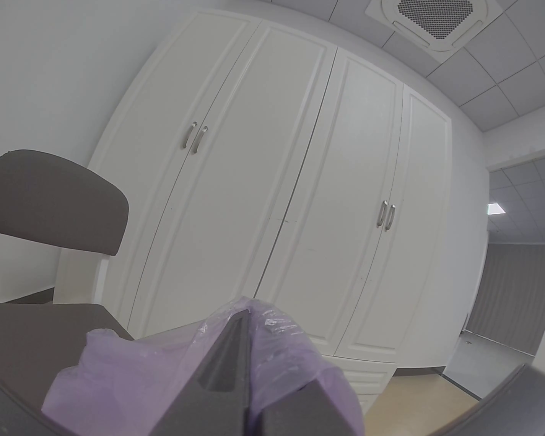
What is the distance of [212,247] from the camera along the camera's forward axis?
645mm

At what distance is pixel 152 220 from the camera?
2.014ft

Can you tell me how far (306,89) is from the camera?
72.9 cm

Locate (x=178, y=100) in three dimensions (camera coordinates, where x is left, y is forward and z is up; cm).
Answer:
(35.7, 64.4, 46.2)

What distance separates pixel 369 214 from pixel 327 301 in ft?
1.206

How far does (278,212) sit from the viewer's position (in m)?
0.687

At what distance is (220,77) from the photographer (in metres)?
0.674

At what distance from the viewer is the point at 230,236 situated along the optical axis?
0.656 meters

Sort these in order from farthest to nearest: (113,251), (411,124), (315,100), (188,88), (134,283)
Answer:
(411,124) > (315,100) > (188,88) > (134,283) > (113,251)

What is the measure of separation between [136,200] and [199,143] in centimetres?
30.7

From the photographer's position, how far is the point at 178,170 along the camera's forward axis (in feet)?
2.086

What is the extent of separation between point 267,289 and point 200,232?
0.989ft

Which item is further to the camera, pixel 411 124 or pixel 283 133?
pixel 411 124

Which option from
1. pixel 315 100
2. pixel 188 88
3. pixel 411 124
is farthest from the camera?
pixel 411 124

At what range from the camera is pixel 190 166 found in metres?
0.643

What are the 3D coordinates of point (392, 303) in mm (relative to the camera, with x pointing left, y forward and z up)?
(-522, 754, -363)

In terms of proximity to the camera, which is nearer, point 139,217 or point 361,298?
point 139,217

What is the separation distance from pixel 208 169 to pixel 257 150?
18.8 centimetres

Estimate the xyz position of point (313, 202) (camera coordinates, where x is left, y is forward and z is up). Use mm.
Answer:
(-147, 709, 57)

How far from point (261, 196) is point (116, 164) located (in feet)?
1.865

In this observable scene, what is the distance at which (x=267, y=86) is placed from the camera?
0.703 meters

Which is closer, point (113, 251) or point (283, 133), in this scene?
point (113, 251)

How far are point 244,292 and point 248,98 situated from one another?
0.719 m
